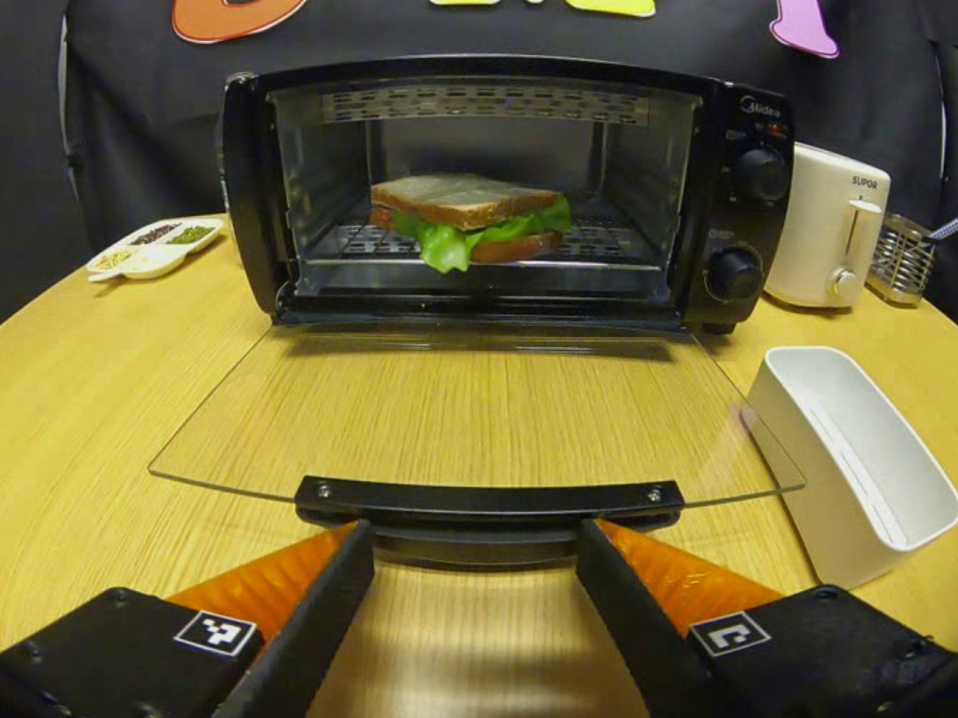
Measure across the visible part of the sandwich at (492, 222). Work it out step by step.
Real size: about 14.3 cm
Opposite edges: (371, 222), (570, 222)
Size in the image = 570 - 371 = 199 px
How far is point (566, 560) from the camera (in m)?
0.159
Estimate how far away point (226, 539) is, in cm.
15.9
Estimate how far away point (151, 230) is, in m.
0.454
